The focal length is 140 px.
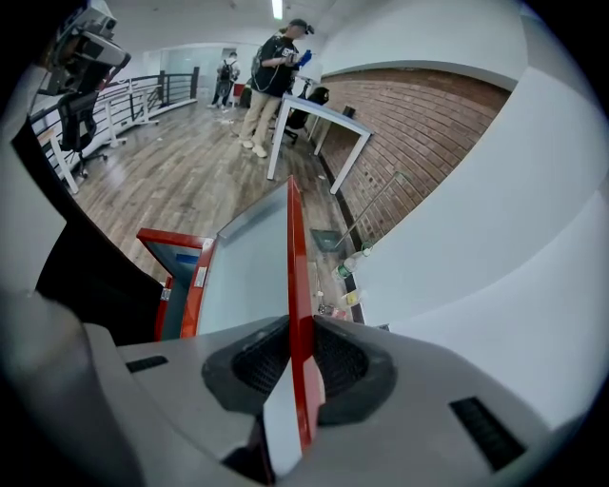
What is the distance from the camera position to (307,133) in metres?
2.692

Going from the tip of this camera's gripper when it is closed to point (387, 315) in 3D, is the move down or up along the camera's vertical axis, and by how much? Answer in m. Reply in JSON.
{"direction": "down", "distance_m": 0.282}

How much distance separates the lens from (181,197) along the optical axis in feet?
2.824

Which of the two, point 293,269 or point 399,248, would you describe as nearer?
point 293,269

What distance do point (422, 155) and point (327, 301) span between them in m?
1.058

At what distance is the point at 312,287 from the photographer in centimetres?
83.8

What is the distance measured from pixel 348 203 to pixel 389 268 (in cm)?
86.1

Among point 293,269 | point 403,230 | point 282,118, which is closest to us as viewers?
point 293,269

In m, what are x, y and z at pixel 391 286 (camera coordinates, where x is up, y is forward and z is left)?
(-0.191, 0.613, -0.423)

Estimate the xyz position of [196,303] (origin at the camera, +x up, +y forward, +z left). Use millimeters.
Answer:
(-88, 184, 164)

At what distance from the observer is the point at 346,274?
0.831 metres

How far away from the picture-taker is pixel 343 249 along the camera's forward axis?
1.110m

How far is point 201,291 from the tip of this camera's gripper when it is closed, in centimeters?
18.1

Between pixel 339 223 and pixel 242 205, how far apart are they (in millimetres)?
835

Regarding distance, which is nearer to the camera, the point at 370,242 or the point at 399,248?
the point at 399,248

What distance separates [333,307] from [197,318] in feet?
2.316

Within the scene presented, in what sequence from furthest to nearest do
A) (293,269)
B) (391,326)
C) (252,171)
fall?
1. (252,171)
2. (391,326)
3. (293,269)

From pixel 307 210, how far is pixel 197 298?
1132mm

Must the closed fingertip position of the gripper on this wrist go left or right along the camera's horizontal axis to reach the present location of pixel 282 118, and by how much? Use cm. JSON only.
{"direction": "left", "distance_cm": 15.2}

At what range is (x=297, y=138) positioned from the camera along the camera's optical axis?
2407 mm

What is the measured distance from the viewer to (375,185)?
1.003 metres

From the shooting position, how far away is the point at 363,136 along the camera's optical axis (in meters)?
1.021

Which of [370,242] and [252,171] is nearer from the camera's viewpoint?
[370,242]

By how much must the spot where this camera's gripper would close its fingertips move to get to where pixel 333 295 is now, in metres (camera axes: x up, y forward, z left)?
(-0.248, 0.750, -0.195)

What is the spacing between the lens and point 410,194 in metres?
0.726

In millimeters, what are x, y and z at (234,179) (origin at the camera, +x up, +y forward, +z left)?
(612, 1159, 619)

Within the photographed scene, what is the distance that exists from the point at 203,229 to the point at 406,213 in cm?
126.3
